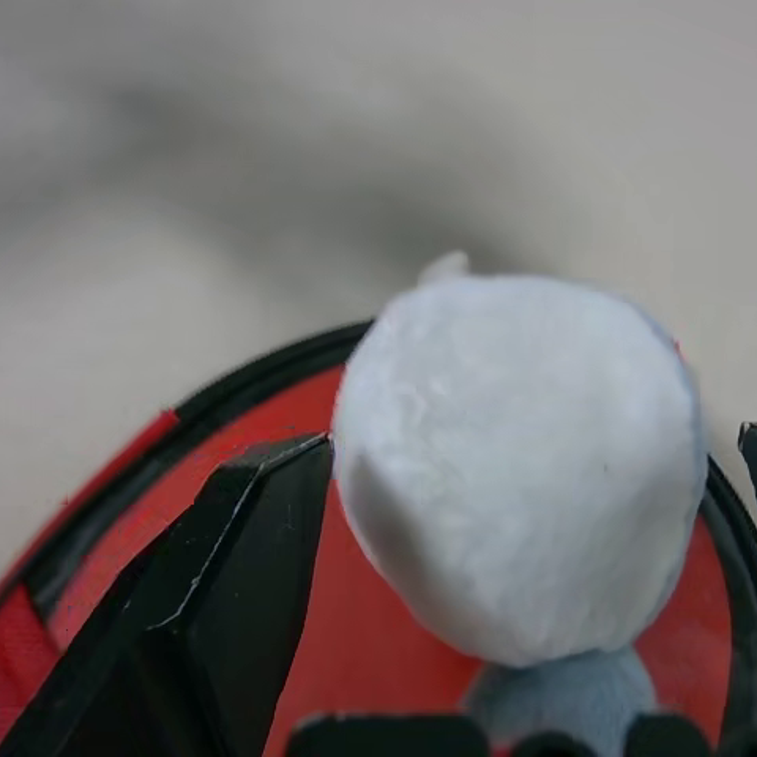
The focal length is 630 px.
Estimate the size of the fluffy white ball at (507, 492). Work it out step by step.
Physical span ≈ 6.5 cm
Endpoints: (468, 651), (561, 281)
Span in the image = √((561 - 468)² + (651 - 281)²) = 382 px
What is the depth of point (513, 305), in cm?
10.9
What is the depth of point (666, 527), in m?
0.102
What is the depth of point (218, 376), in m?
0.194
